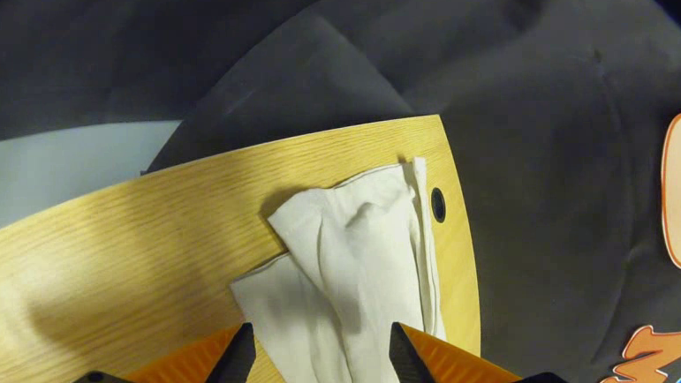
Pixel x=177, y=181 and pixel x=121, y=116: which one is nearer to the camera? Reply in plain English.
Answer: Measured from the camera, the closer of pixel x=177, y=181 and pixel x=121, y=116 is pixel x=177, y=181.
What's the distance to pixel x=398, y=303 from the camera position? No need to be exact. Reply in plain English.
Answer: From the viewpoint of this photo, pixel x=398, y=303 is 26 cm away.
If you measured straight from pixel x=192, y=307 to pixel x=177, y=181 with a ruler, what would you get? No need to be exact. Reply in plain English.
Answer: distance from pixel x=192, y=307 to pixel x=177, y=181 is roughly 8 cm
how far away is pixel x=349, y=323 from the camera in this shot
No need to be exact. Reply in plain English.
Answer: Along the camera's viewing axis, pixel x=349, y=323 is 19 cm out.
Next, the distance between pixel x=349, y=323 and pixel x=238, y=286. No need to be exact. Reply in plain English.
Answer: The Euclidean distance from pixel x=349, y=323 to pixel x=238, y=286 measures 9 cm.
Pixel x=121, y=162 and pixel x=121, y=116: distance? No need to be exact. Reply in plain English.
Answer: The distance from pixel x=121, y=162 to pixel x=121, y=116 is 12 cm.
So which is further, pixel x=238, y=286 or pixel x=121, y=162? Reply in plain English.
Answer: Of pixel x=238, y=286 and pixel x=121, y=162, the camera is farther from pixel x=121, y=162.
